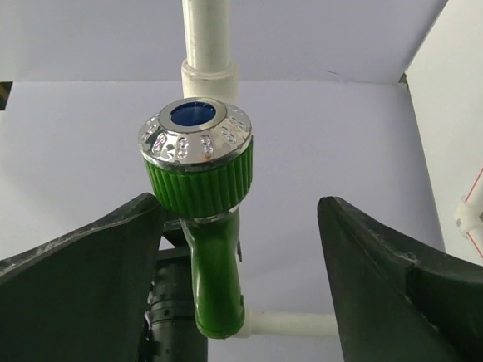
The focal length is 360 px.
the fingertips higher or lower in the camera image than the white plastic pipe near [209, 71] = lower
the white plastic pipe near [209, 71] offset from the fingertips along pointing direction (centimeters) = 8.7
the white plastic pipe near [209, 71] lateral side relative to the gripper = left
